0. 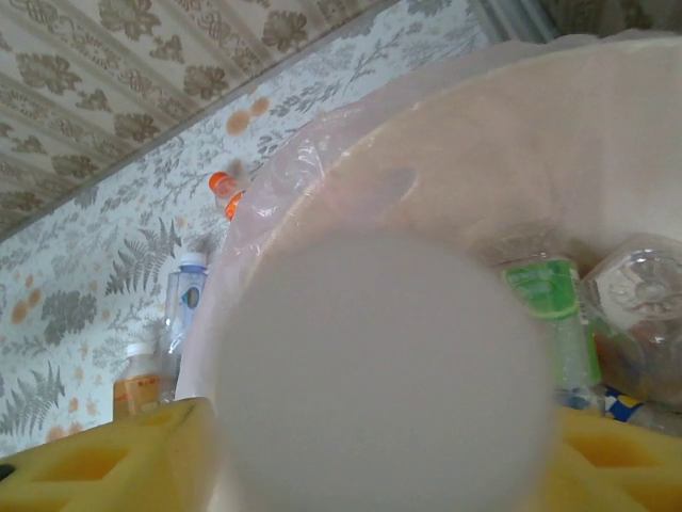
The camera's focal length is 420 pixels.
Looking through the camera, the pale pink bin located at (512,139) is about 7 inches away.
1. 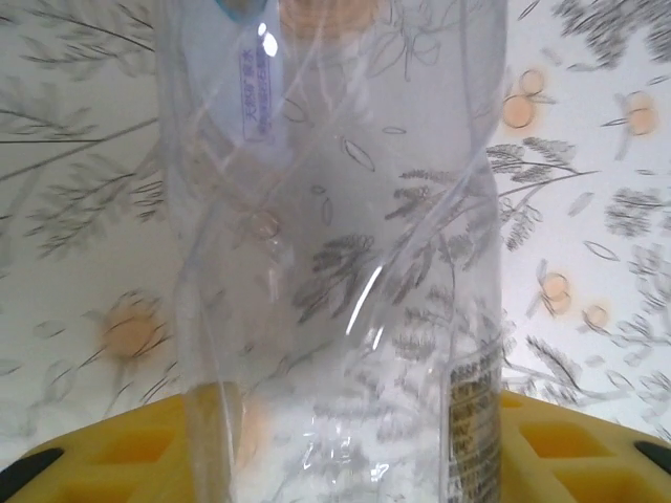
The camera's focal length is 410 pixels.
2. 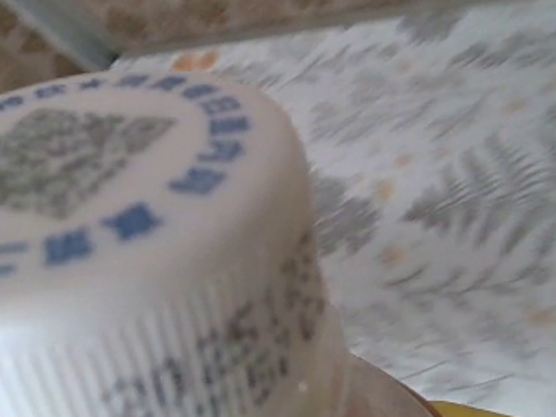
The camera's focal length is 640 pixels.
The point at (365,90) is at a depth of 23 inches.
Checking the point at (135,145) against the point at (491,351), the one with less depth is the point at (135,145).
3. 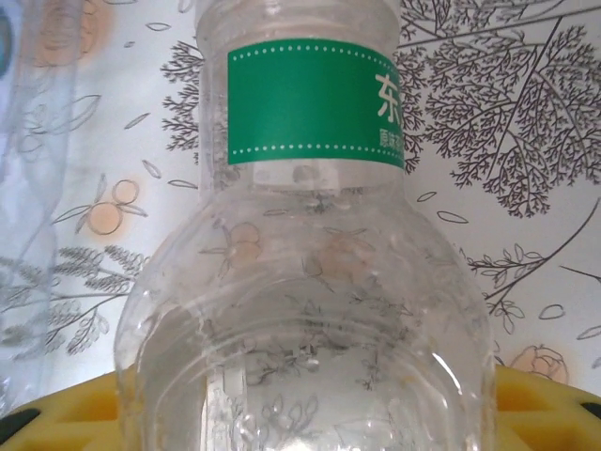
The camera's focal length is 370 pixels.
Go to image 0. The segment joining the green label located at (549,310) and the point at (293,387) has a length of 8 inches.
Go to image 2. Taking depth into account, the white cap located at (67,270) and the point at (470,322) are 16 inches apart.
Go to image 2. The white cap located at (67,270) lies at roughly 2 inches from the camera.
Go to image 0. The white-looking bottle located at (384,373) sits 3 inches from the camera.
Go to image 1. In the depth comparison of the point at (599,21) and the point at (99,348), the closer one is the point at (99,348).
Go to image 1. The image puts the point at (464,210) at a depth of 5 inches.
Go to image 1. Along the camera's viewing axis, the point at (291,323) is 5 inches out.
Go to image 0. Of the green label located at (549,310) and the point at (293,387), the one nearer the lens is the point at (293,387).
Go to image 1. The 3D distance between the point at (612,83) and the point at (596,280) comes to 3 inches.
